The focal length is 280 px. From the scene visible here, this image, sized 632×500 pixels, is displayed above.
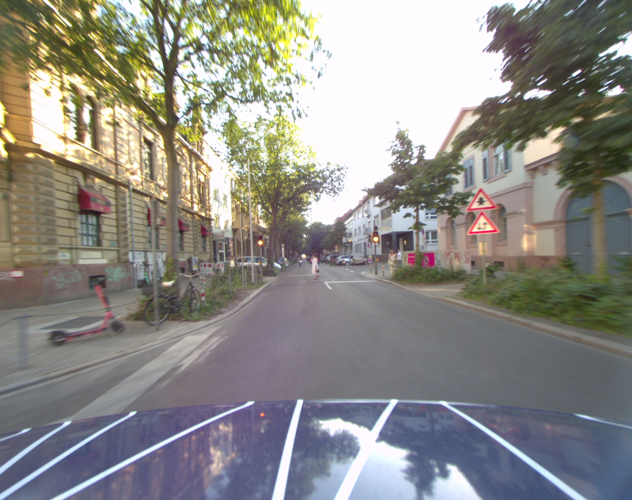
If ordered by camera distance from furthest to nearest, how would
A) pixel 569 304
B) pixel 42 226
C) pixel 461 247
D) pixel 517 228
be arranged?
pixel 461 247
pixel 517 228
pixel 42 226
pixel 569 304

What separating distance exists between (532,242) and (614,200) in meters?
3.72

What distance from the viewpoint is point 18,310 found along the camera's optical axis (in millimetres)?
7896

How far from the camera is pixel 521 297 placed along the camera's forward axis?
271 inches

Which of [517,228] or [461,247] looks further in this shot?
[461,247]

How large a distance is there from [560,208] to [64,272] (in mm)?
20600

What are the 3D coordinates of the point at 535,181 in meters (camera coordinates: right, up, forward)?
(10.96, 3.40, 14.85)

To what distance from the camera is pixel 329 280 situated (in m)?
17.9

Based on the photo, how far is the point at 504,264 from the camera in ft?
54.4

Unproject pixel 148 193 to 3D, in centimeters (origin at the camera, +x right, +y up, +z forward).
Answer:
(-936, 310, 1507)

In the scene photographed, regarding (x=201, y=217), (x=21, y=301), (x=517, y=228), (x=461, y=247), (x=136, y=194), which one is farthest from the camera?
(x=201, y=217)

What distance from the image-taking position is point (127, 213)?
13.2 m

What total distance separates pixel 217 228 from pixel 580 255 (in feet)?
87.0

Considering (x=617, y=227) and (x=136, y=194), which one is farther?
(x=136, y=194)

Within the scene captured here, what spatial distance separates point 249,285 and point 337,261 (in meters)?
26.7

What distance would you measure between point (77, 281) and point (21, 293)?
5.66 feet

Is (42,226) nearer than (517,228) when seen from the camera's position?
Yes

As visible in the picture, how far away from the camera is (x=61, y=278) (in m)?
9.06

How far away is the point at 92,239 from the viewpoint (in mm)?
10939

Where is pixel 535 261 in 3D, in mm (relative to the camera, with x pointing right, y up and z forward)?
(11045, -628, 14761)

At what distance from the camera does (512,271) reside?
1580 centimetres

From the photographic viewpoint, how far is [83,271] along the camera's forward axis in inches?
394

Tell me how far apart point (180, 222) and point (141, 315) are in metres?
13.1
